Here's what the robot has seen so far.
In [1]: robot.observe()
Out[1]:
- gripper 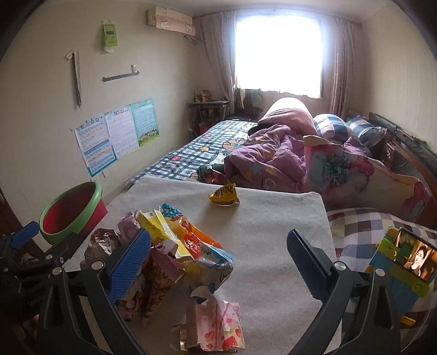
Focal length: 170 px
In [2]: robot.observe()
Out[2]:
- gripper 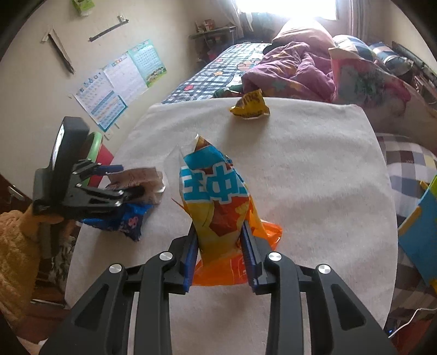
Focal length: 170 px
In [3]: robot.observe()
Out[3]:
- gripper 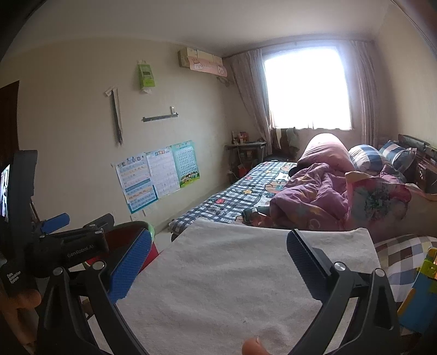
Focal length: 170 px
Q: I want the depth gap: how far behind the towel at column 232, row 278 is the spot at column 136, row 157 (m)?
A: 1.343 m.
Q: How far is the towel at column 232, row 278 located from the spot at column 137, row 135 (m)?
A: 1.764 m.
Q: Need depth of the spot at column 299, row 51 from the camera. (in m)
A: 1.878 m.
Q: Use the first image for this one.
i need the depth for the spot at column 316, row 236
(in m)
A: 0.290 m.
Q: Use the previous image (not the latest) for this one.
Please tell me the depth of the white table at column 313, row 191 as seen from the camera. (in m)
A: 0.188 m.
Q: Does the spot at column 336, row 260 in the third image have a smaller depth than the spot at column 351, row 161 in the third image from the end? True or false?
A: True.
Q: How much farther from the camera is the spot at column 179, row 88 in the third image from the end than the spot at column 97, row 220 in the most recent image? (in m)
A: 2.209 m.
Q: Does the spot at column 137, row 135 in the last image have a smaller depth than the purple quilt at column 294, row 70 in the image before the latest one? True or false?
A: False.
